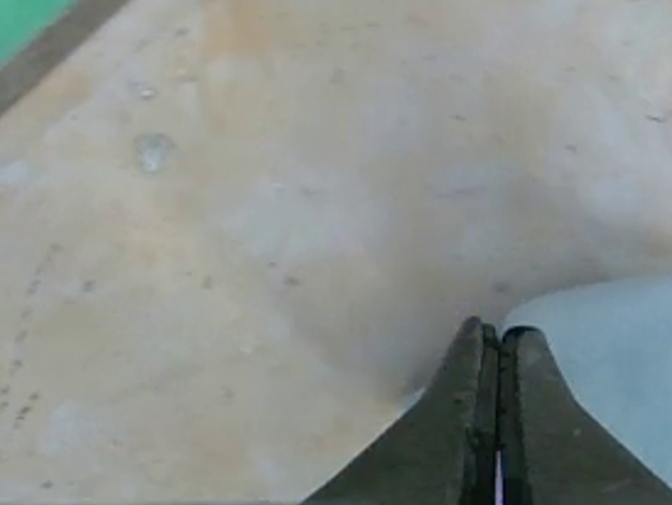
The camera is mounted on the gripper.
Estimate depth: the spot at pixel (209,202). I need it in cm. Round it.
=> 24cm.
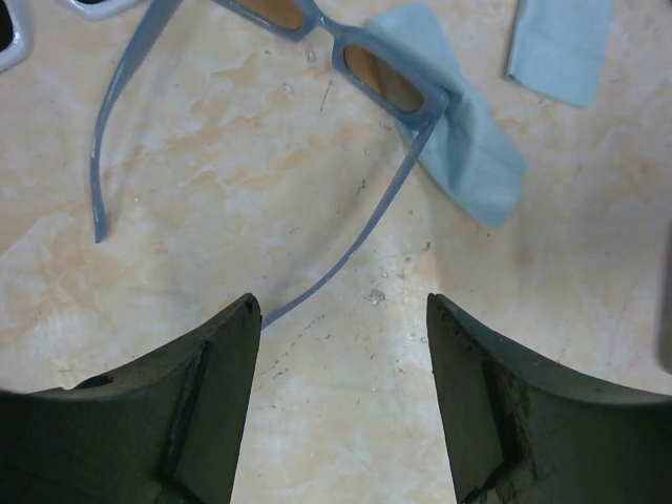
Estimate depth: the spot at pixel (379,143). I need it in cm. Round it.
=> 24cm.
